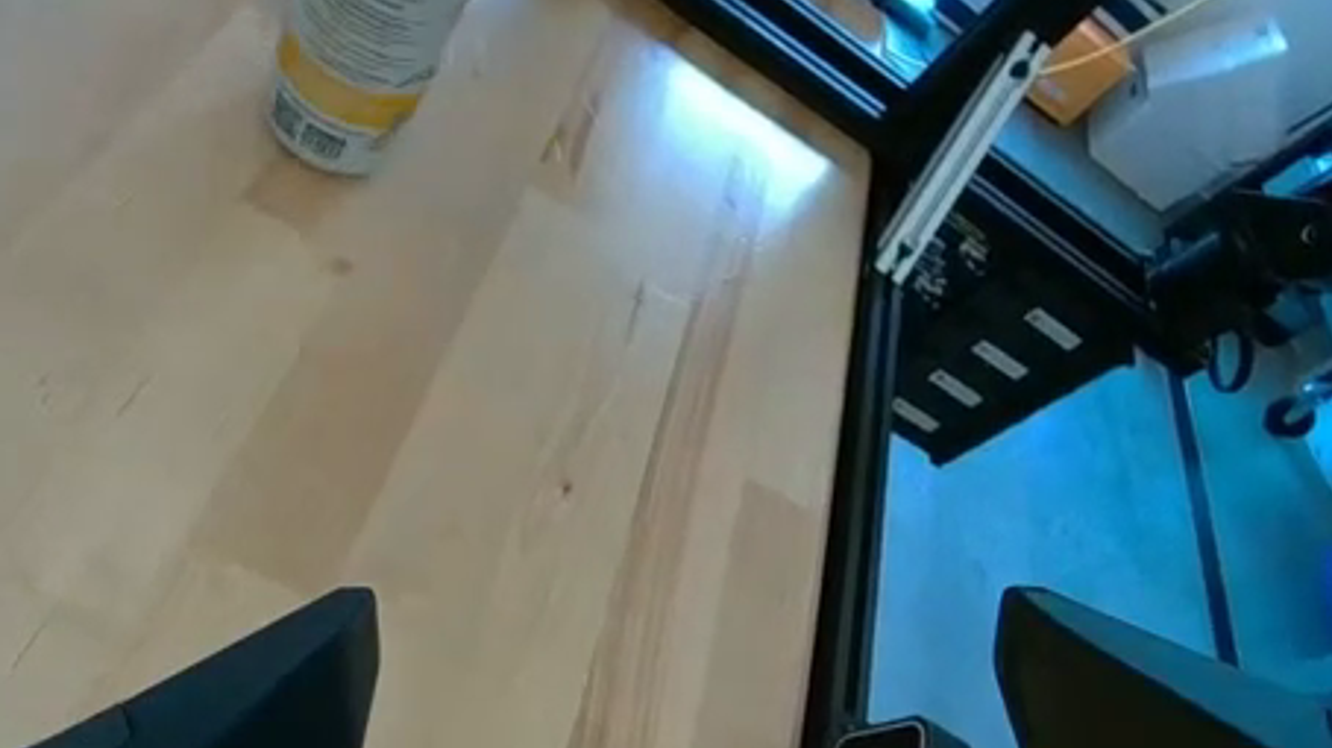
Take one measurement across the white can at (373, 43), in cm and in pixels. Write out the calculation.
True span ≈ 5.4 cm
Endpoints: (291, 8), (436, 71)
Apparent span = sqrt((436 - 291)^2 + (71 - 8)^2) = 158 px
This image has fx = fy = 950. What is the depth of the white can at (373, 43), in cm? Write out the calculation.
Distance = focal length * true span / apparent span = 950 * 5.4 / 158 = 32.5 cm
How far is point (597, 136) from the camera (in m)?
0.480
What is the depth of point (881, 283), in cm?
54.4
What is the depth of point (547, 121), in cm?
46.5
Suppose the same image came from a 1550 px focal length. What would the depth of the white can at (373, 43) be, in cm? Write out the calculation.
Distance = focal length * true span / apparent span = 1550 * 5.4 / 158 = 53.0 cm
